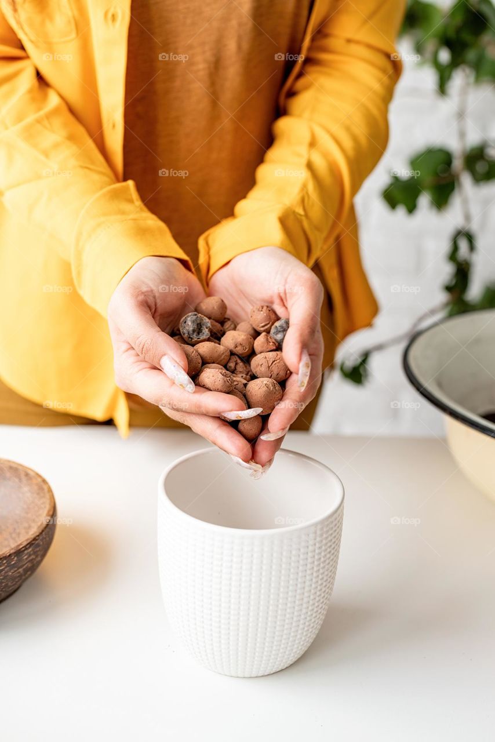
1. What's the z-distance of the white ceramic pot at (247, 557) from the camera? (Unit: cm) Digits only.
74.7
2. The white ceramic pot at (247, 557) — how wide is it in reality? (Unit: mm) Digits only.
126
